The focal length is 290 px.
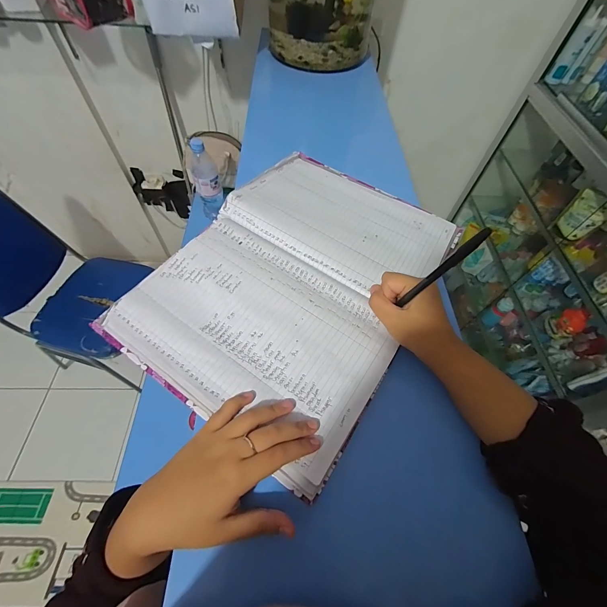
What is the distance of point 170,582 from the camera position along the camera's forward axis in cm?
23.3

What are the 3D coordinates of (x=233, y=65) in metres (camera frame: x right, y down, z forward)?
(-0.234, -0.792, 0.970)

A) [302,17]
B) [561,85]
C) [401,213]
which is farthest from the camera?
[561,85]

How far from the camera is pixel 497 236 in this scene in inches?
52.83

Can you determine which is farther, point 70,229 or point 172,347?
point 70,229

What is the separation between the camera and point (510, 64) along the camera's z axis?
0.947 meters

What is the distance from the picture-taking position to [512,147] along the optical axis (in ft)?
3.853

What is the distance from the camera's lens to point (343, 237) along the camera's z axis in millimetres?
405

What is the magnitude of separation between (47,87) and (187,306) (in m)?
1.323

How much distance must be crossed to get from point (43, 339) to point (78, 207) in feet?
2.122

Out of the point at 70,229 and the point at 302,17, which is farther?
the point at 70,229

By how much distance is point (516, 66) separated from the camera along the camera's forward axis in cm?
94.9

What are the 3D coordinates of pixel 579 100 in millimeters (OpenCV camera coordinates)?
(837, -617, 879)

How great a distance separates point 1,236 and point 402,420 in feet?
4.535

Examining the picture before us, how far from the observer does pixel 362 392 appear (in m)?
0.294

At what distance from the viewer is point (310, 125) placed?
2.979 feet

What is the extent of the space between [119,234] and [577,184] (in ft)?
6.493

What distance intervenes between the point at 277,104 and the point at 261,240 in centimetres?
69.0

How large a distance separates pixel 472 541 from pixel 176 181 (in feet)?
4.838

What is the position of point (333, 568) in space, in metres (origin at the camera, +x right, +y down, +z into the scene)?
(0.026, 0.231, 0.255)

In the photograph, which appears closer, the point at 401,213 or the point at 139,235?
the point at 401,213

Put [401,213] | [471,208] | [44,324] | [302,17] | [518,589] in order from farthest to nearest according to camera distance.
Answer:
[471,208]
[44,324]
[302,17]
[401,213]
[518,589]

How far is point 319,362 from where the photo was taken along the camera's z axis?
0.308 m
